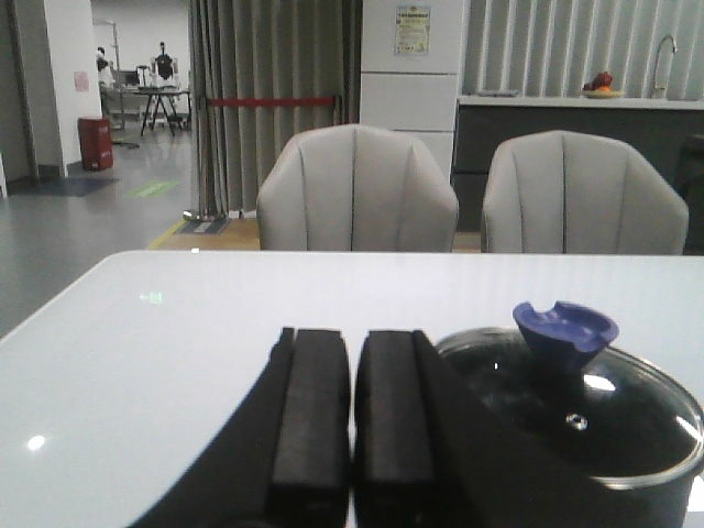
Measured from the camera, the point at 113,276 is 77 cm away.
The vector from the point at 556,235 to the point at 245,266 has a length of 86 cm.
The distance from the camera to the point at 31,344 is 57 cm.
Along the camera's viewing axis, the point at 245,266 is 83 cm out.
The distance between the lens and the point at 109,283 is 75 cm.
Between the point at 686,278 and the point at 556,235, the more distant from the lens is the point at 556,235.
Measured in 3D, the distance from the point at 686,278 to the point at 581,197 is 55 cm.
